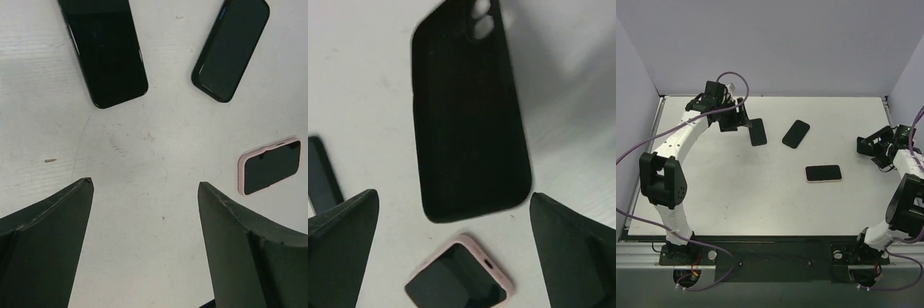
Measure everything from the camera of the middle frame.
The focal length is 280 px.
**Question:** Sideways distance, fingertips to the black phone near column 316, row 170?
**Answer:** Roughly 189 millimetres to the left for the black phone near column 316, row 170.

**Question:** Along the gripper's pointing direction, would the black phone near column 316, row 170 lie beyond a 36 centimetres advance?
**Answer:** no

